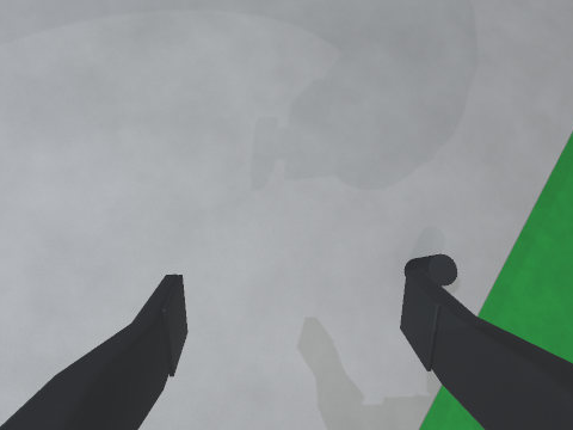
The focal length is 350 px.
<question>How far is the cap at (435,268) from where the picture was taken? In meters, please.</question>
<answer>0.208 meters</answer>
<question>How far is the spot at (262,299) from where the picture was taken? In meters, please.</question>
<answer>0.210 meters</answer>
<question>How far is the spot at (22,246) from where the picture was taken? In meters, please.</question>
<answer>0.188 meters</answer>
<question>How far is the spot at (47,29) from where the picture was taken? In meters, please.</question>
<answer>0.218 meters</answer>
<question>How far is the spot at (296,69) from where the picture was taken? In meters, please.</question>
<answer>0.250 meters</answer>
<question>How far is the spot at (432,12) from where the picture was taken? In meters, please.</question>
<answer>0.287 meters</answer>
